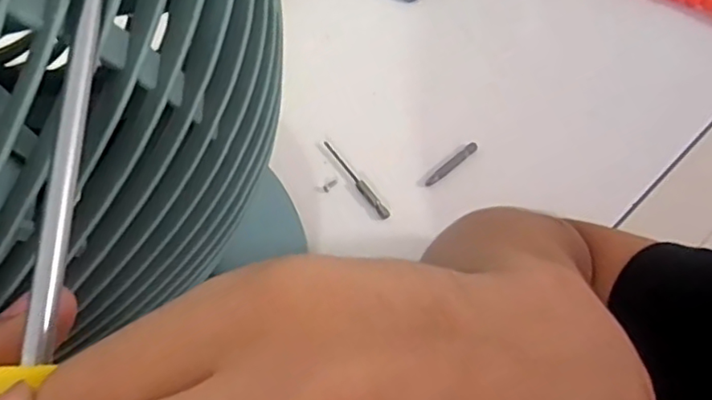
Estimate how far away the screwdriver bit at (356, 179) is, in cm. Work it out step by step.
Edges: (324, 140), (388, 217)
Actual span ~ 7.3 cm
Apparent span = sqrt((388 - 324)**2 + (217 - 140)**2) = 100 px
Focal length ~ 600 px
Depth = focal length * actual span / apparent span = 600 * 7.3 / 100 = 43.8 cm
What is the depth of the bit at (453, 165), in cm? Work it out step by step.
Edges: (425, 186), (476, 143)
Actual span ~ 4.9 cm
Apparent span = sqrt((476 - 425)**2 + (186 - 143)**2) = 67 px
Depth = focal length * actual span / apparent span = 600 * 4.9 / 67 = 43.9 cm
